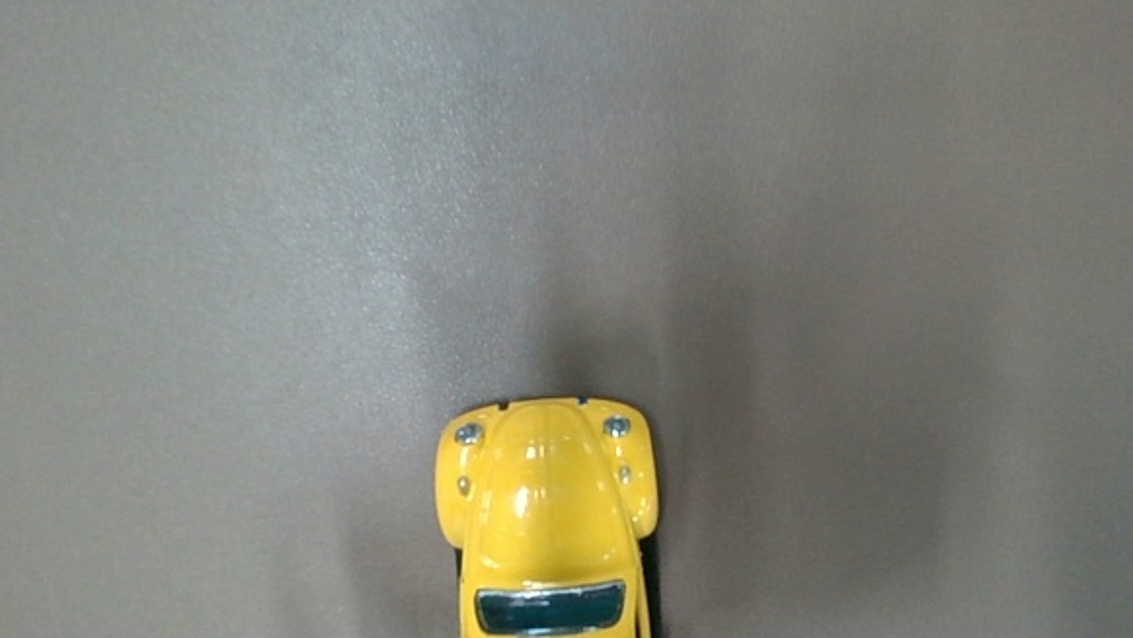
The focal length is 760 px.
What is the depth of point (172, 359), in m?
0.17
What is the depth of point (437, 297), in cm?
16.8
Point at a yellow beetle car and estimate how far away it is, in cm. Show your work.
Pixel: (546, 482)
Opposite edges: (460, 633), (649, 616)
Size in pixels = sqrt((649 - 460)^2 + (633 - 616)^2) = 190 px
Real size ≈ 3.9 cm
Depth = focal length * real size / size in pixels = 760 * 3.9 / 190 = 15.6 cm
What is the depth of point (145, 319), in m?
0.17
